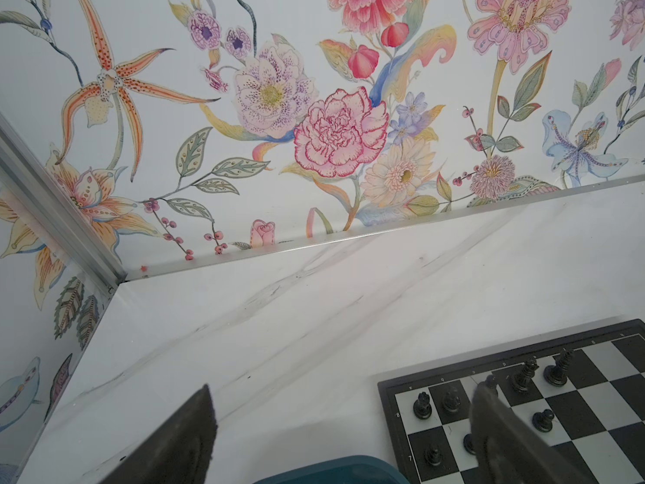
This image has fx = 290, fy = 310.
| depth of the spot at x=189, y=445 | 8 cm |
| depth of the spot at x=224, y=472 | 30 cm |
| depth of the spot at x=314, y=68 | 41 cm |
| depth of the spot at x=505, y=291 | 40 cm |
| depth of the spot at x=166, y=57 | 39 cm |
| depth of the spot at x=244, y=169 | 49 cm |
